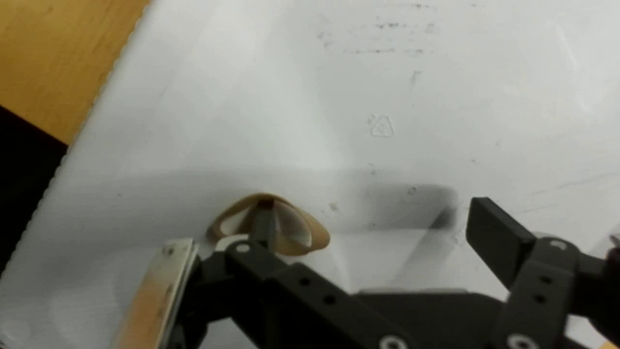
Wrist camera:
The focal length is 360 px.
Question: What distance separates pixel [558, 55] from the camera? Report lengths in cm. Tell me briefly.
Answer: The z-distance from the camera to pixel [558, 55] is 14.8 cm.

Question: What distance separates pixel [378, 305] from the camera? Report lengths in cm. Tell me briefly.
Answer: The z-distance from the camera to pixel [378, 305] is 9.0 cm.

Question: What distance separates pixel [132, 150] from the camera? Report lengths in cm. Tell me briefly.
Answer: The z-distance from the camera to pixel [132, 150] is 14.7 cm.

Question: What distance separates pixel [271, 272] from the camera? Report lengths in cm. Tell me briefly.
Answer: The z-distance from the camera to pixel [271, 272] is 9.7 cm.

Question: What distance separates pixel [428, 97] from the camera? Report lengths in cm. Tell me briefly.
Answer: The z-distance from the camera to pixel [428, 97] is 15.0 cm.

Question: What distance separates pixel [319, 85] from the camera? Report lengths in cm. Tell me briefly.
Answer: The z-distance from the camera to pixel [319, 85] is 14.6 cm.

